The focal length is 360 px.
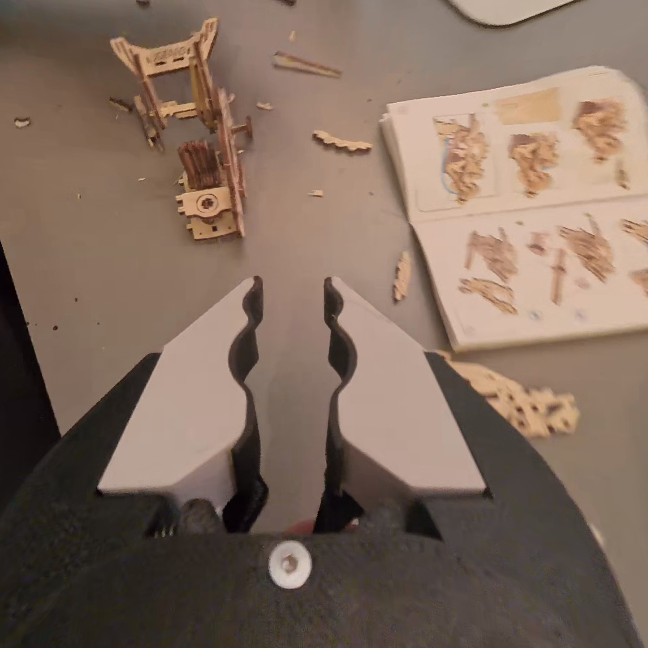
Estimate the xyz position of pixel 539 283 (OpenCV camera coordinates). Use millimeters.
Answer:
(120, -23, 216)

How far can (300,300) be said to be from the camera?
21.0 centimetres

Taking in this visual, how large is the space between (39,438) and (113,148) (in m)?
0.19

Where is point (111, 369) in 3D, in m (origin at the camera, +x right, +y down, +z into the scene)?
(-0.116, 0.025, 0.186)

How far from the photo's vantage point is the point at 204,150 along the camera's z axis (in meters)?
0.20

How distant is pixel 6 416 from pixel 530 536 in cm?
23.9

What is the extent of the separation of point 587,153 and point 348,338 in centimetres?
24.5

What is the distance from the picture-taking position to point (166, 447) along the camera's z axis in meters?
0.07

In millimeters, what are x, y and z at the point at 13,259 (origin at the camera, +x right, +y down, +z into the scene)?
(-189, -39, 201)

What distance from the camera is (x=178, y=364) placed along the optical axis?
0.284 feet

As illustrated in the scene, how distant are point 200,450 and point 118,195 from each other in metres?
0.22

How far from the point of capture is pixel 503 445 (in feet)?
0.24

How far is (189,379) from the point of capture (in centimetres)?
8.3

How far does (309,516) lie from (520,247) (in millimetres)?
191

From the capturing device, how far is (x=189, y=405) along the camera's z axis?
0.251 feet

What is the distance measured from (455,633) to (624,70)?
0.40 metres

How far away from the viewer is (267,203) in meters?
0.23

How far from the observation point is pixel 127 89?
253 mm
